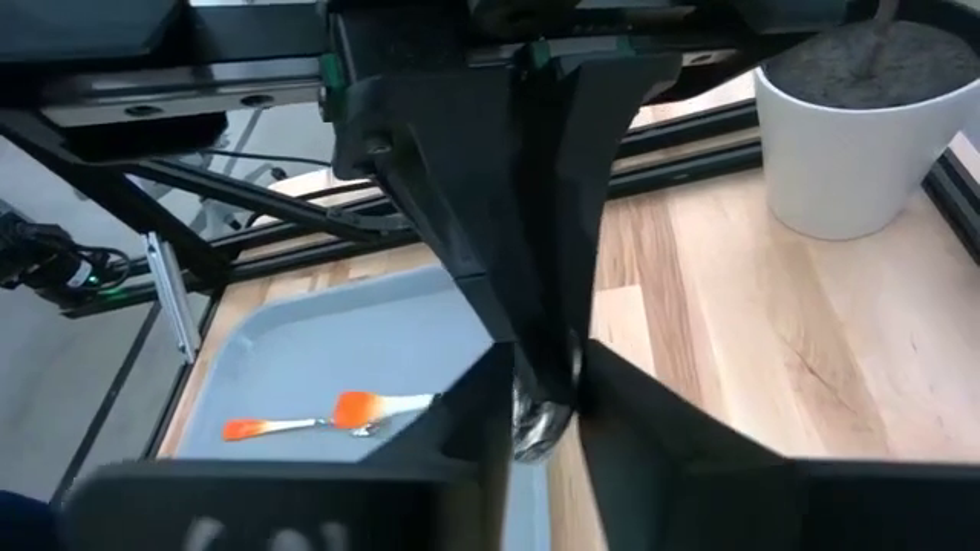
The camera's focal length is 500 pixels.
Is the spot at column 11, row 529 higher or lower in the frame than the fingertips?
The spot at column 11, row 529 is lower in the frame.

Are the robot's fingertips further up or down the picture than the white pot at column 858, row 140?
In the picture, the robot's fingertips appear further down.

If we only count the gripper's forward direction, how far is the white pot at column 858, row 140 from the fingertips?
I'd say 23.3 centimeters.

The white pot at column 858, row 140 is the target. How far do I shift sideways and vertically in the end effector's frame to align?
It's 22.5 centimeters to the right and 2.7 centimeters up in the gripper's frame.

